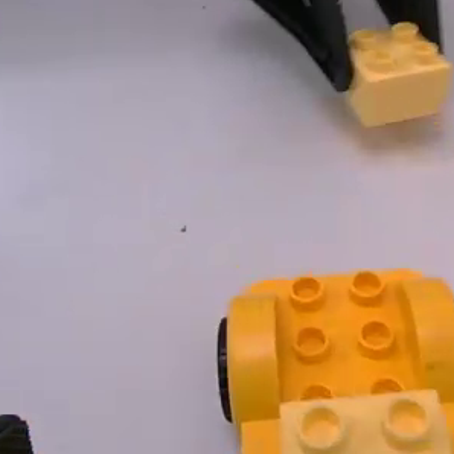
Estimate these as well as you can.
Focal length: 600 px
Prompt: If the gripper is at the image centre, which way, left or right, must it move in the image to reach the yellow lego block at pixel (401, 75)?
Response: Right

Prompt: Suppose the image is cut in two down the middle and only the right piece is saved. Is the yellow lego block at pixel (401, 75) in the saved piece?
Response: Yes

